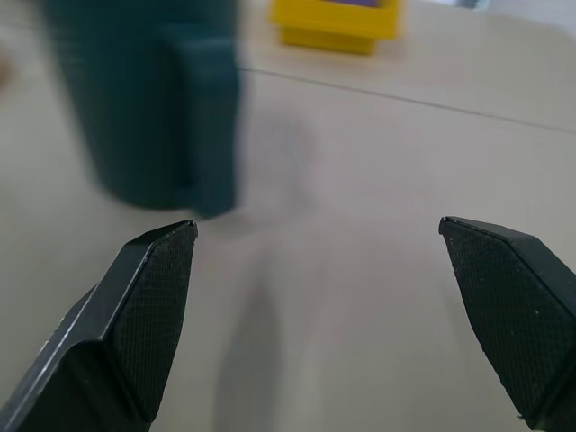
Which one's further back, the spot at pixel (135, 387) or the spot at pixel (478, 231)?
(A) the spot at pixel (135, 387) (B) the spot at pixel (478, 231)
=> B
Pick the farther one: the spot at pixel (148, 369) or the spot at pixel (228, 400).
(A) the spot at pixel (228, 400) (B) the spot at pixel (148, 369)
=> A
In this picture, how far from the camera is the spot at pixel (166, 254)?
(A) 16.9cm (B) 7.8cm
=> B
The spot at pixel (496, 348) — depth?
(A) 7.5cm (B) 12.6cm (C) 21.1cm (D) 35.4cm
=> A
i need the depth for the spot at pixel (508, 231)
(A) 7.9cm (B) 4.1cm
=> A
